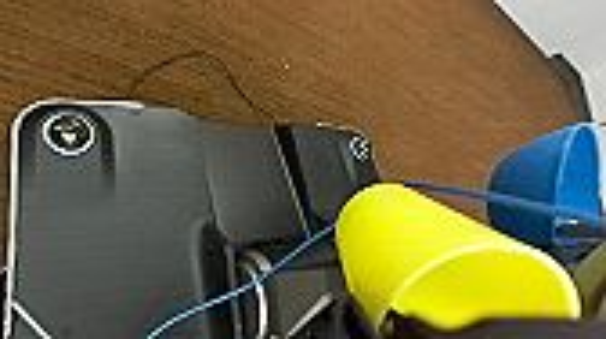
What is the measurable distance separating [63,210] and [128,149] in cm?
10.7

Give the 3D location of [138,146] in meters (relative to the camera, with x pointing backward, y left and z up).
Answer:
(-0.457, 0.229, 0.033)

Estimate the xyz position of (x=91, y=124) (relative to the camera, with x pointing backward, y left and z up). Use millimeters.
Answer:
(-432, 279, 60)

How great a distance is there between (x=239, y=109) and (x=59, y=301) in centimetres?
60.5

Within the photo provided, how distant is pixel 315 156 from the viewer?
0.665 meters

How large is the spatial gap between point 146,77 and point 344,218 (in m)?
0.720

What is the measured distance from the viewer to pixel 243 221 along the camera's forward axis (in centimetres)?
54.5

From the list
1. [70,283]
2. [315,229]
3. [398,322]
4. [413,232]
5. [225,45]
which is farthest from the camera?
[225,45]

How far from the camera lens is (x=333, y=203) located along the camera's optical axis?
64.9cm

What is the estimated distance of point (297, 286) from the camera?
0.381 m

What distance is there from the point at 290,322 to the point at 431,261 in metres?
0.294

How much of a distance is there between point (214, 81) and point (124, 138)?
44.9 centimetres

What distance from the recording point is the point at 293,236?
593 millimetres

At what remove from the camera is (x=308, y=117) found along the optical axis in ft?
3.249

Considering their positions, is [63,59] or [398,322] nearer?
[398,322]

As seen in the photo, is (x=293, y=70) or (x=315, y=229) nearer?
(x=315, y=229)

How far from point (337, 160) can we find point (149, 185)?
0.381m

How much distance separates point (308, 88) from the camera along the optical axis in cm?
99.6

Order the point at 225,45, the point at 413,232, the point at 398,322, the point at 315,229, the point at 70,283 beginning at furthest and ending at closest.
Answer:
1. the point at 225,45
2. the point at 315,229
3. the point at 70,283
4. the point at 413,232
5. the point at 398,322

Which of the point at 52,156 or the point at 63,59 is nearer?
the point at 52,156

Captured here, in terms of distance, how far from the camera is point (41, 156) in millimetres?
390

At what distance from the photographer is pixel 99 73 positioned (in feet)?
2.391

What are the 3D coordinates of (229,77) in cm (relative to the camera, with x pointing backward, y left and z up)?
(-87.1, 19.7, 24.6)
